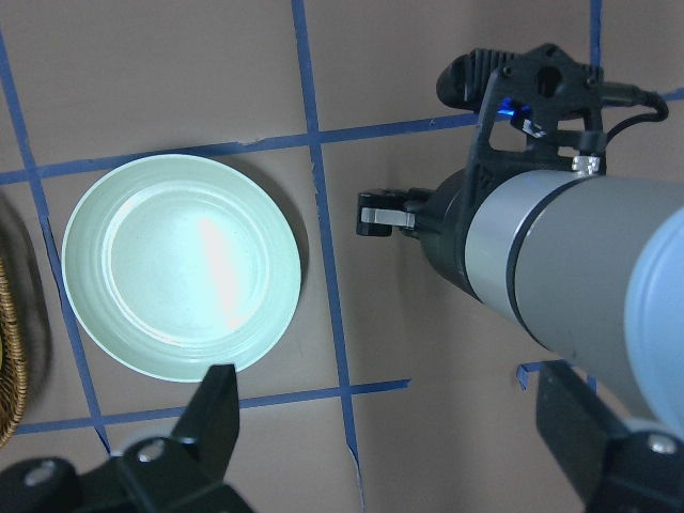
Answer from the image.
Prompt: Along the approach vector, what's the offset from the TCP to the pale green plate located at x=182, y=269?
Response: 27.4 centimetres.

Prompt: How far left/right must the TCP travel to sit in line with the pale green plate?
Response: Approximately 16.5 centimetres left.

